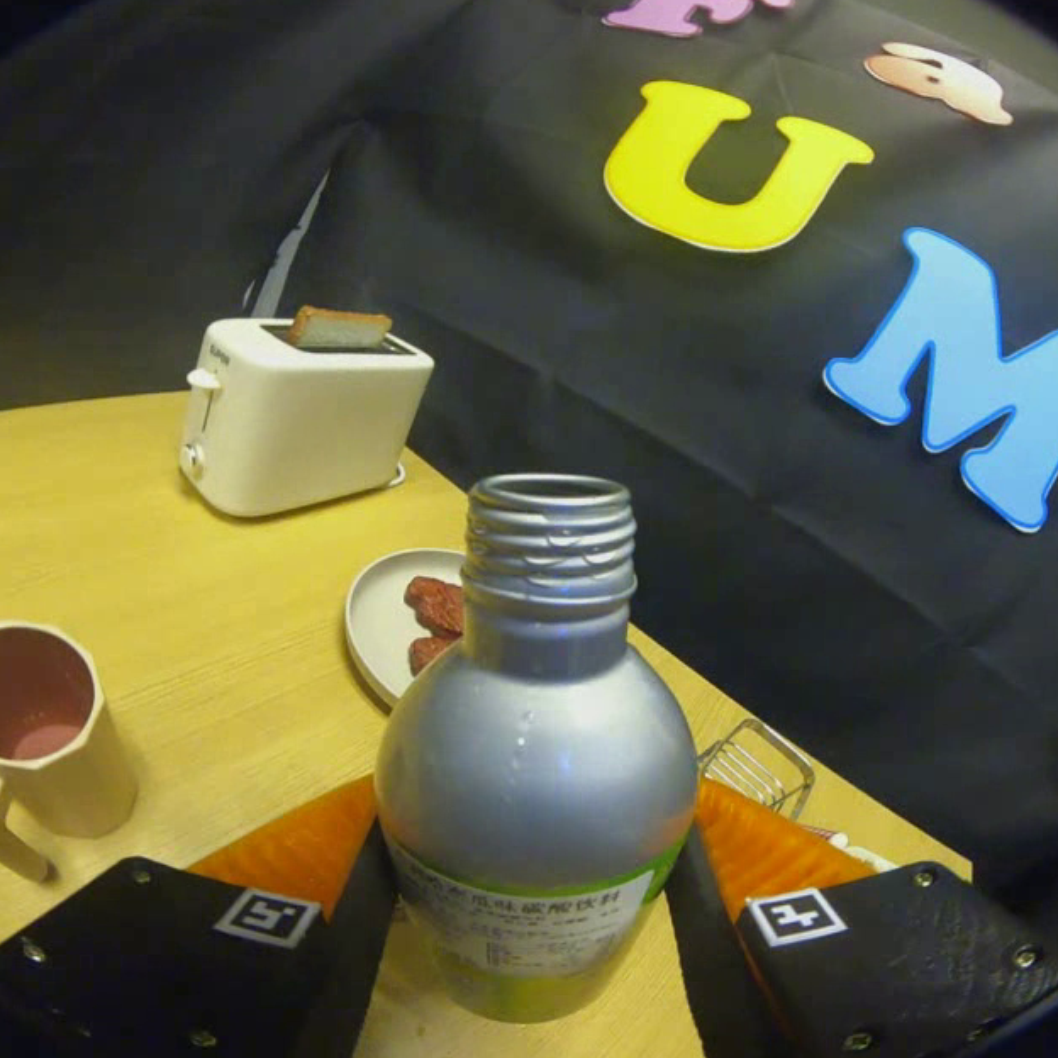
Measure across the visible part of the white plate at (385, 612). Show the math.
Real size ≈ 7.5 cm
Edges: (348, 595), (432, 633)
Apparent size = sqrt((432 - 348)^2 + (633 - 595)^2) = 92 px
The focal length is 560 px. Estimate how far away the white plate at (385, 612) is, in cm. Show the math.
Depth = focal length * real size / apparent size = 560 * 7.5 / 92 = 45.7 cm
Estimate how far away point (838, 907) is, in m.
0.066
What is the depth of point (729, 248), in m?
0.519
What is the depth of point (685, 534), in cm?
63.9
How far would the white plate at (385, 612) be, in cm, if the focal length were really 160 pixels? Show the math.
Depth = focal length * real size / apparent size = 160 * 7.5 / 92 = 13.0 cm
